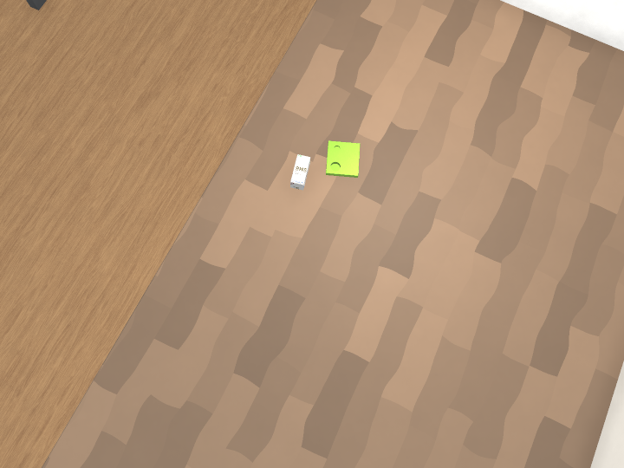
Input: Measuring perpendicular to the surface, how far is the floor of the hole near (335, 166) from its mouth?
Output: around 0.9 cm
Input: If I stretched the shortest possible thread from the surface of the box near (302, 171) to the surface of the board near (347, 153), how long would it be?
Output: around 3.3 cm
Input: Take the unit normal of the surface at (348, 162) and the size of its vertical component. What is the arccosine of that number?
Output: around 0 deg
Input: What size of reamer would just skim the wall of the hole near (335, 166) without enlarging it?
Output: around 2.0 cm
